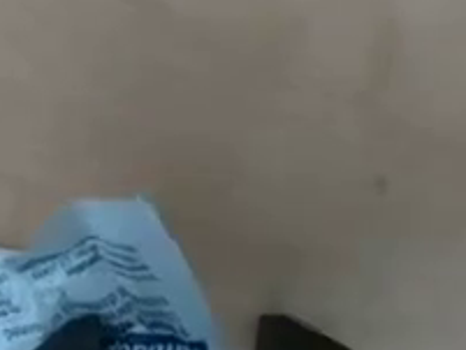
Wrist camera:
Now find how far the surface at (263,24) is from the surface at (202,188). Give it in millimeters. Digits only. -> 22
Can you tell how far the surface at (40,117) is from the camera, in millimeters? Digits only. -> 91
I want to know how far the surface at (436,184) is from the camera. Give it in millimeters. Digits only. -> 97
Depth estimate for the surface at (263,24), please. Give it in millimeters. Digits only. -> 87
